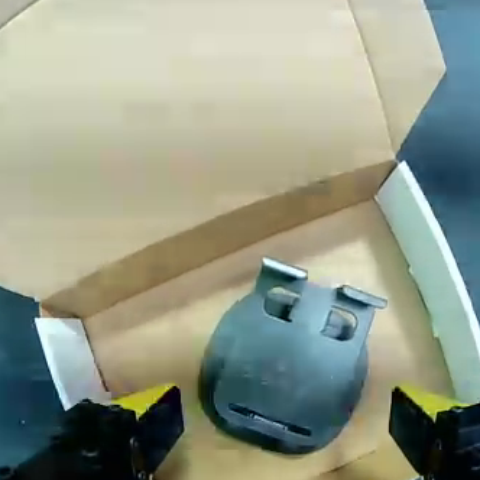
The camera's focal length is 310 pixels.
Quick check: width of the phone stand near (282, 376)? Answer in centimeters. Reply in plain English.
The estimated width of the phone stand near (282, 376) is 7.7 cm.
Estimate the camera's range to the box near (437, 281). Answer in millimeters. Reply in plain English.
From where the picture was taken, the box near (437, 281) is about 134 mm away.
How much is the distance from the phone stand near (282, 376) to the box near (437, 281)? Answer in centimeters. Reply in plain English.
The distance of the phone stand near (282, 376) from the box near (437, 281) is about 8.5 cm.
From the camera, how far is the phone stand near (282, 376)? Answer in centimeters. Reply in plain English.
The phone stand near (282, 376) appears at a camera distance of 13.2 cm.
